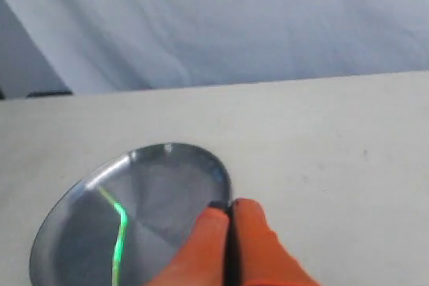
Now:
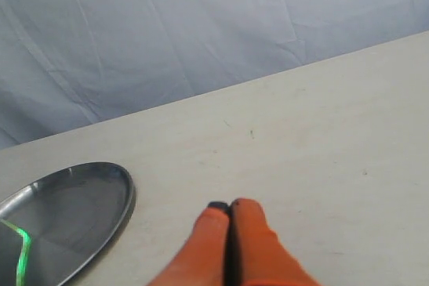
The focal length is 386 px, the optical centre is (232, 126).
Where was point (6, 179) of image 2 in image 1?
[102, 133]
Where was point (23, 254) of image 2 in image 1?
[120, 236]
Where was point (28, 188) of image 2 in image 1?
[126, 157]
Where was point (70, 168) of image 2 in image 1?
[167, 145]
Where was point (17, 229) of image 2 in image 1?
[115, 205]
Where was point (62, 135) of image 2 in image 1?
[155, 92]
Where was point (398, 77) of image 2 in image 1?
out of view
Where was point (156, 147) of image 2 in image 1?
[254, 140]
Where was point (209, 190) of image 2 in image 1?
[315, 221]
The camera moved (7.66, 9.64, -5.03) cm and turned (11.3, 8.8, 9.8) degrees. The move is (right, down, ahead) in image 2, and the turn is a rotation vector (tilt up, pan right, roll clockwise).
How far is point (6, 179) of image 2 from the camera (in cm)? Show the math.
In image 1: (102, 133)
Lens distortion: small
Without the rotation = (102, 133) rotated by (-11.3, -8.8, -9.8) degrees = (37, 243)
Parallax in y = 243 - 179 = 64 px
Pixels from centre = 243 - 126 = 117 px
Depth = (focal length * move down - pixels from centre * move ahead) / parallax = (386 * 9.64 - 117 * (-5.03)) / 64 = (3721.04 - (-588.51)) / 64 = 4309.55 / 64 = 67.3 cm
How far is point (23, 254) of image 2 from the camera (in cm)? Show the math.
In image 1: (120, 236)
Lens distortion: small
Without the rotation = (120, 236) rotated by (-11.3, -8.8, -9.8) degrees = (70, 360)
Parallax in y = 360 - 254 = 106 px
Pixels from centre = 360 - 126 = 234 px
Depth = (focal length * move down - pixels from centre * move ahead) / parallax = (386 * 9.64 - 234 * (-5.03)) / 106 = (3721.04 - (-1177.02)) / 106 = 4898.06 / 106 = 46.2 cm
